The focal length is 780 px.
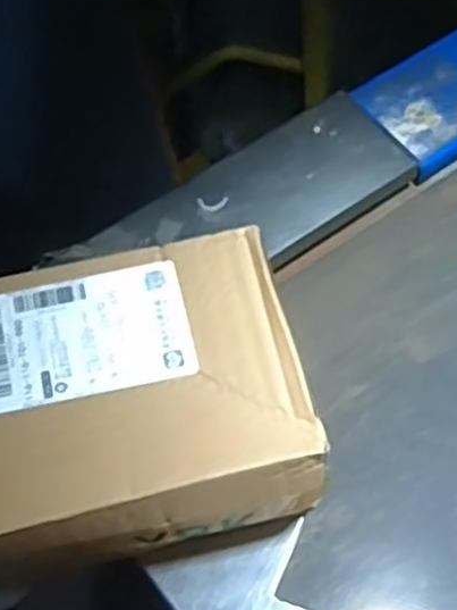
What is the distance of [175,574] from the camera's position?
51.2 centimetres

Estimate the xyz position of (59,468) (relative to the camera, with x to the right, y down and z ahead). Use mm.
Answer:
(-92, 91, 431)

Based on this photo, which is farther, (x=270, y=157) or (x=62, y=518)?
(x=270, y=157)

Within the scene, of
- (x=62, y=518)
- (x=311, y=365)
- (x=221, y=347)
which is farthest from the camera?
(x=311, y=365)

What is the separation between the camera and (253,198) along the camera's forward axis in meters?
0.678

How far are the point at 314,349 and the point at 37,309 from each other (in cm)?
23.9

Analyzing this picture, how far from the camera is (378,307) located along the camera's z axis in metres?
0.650

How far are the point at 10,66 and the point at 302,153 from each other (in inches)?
47.73

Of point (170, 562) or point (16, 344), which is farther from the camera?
point (170, 562)

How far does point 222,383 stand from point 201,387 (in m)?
0.013

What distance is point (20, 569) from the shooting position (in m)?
0.479

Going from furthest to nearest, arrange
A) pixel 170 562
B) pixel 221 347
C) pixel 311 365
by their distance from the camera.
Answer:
pixel 311 365
pixel 170 562
pixel 221 347

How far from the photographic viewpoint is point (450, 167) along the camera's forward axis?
72.3cm

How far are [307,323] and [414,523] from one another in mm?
187

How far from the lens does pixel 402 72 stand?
0.755m

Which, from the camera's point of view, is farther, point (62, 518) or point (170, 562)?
point (170, 562)

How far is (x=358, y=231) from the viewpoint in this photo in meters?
0.685

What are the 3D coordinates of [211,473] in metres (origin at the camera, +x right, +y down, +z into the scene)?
(-0.009, 0.092, 0.419)

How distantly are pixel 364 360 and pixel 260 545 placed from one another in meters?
0.184

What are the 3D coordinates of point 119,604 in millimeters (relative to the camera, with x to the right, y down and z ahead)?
(-179, 488, 1235)

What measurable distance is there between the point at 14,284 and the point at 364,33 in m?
1.218

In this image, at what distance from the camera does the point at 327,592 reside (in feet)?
1.719

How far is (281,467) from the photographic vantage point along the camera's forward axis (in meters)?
0.423
